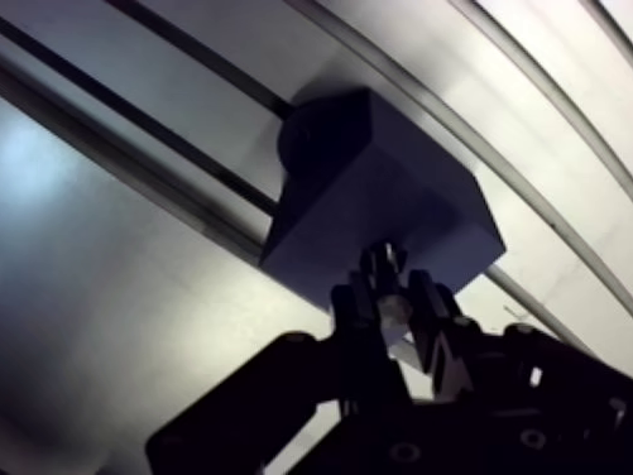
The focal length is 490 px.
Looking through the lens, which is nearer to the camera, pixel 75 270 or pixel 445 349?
pixel 445 349

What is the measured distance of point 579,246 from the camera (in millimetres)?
275

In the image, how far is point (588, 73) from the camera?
0.213 m

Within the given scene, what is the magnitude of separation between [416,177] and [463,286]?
5.4 centimetres

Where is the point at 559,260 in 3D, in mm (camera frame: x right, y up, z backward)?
(150, -14, -273)

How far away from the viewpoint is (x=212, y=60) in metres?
0.229

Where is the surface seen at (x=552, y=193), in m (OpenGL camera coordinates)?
(0.133, 0.025, -0.250)

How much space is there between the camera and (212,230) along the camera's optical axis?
0.269 metres

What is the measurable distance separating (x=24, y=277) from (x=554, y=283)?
35.4 cm

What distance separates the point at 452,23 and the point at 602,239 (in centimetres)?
16.1

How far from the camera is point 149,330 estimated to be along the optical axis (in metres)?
0.308

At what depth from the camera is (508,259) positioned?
0.274 m

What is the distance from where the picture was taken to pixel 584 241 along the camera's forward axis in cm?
27.2

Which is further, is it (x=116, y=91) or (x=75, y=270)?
(x=75, y=270)

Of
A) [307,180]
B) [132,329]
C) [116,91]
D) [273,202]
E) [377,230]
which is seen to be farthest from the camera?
[132,329]

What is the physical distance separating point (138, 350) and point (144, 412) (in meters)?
0.075

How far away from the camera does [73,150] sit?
0.241 metres
